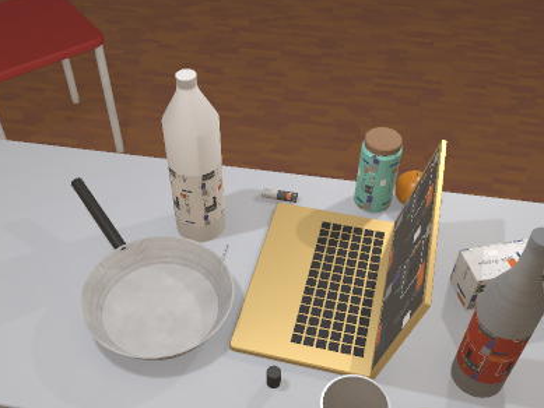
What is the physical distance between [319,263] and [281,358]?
0.644 ft

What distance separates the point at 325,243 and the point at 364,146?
0.589ft

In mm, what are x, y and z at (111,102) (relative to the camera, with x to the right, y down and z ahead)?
(-550, -344, 2185)

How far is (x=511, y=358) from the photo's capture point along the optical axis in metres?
0.833

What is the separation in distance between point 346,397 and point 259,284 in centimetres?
25.7

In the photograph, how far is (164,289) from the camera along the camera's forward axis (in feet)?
3.386

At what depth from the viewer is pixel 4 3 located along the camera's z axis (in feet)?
7.130

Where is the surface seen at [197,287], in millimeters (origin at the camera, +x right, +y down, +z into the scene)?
(-122, 137, 1037)

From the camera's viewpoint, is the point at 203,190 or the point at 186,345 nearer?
the point at 186,345

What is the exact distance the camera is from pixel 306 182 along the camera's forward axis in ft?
4.032

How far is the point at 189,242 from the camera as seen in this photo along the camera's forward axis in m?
1.057

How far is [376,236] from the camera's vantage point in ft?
3.646

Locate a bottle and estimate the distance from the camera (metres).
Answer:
(504, 320), 0.781 metres

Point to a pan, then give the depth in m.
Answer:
(153,292), 1.028 m

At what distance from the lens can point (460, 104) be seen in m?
2.573

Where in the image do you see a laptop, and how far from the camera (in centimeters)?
[343,282], 103.7 centimeters

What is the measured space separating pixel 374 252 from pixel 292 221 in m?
0.155

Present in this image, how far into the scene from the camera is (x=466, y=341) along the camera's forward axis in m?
0.867
